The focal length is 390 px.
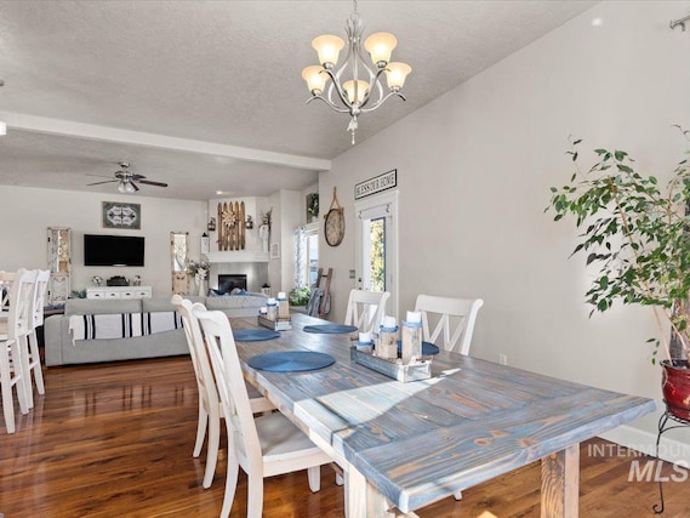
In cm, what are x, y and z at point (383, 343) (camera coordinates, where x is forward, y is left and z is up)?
(150, -15, -32)

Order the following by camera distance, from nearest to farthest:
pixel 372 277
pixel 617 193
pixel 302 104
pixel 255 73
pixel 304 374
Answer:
pixel 304 374
pixel 617 193
pixel 255 73
pixel 302 104
pixel 372 277

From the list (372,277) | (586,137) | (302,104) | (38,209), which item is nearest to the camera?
(586,137)

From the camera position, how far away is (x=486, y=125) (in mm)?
3337

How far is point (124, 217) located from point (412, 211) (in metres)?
7.06

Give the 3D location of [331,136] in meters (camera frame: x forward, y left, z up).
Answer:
(4.97, 0.17, 1.55)

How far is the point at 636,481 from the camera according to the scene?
6.54 ft

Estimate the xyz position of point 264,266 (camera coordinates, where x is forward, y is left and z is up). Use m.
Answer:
(8.93, 1.82, -0.17)

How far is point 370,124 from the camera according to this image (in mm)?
4579

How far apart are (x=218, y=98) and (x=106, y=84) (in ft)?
3.11

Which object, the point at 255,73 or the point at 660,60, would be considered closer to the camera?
the point at 660,60

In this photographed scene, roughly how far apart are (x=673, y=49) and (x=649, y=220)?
46.2 inches

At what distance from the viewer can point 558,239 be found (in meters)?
2.73

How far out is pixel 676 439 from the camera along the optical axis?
2150 millimetres

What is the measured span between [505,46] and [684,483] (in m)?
2.97

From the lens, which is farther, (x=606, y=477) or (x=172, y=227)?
(x=172, y=227)

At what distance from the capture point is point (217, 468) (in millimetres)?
2221

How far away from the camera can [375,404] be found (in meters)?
1.14

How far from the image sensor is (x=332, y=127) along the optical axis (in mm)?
4666

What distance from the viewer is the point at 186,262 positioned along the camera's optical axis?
914 cm

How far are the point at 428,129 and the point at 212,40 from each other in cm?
216

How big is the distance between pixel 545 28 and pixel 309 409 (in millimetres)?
3041

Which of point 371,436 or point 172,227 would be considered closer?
point 371,436
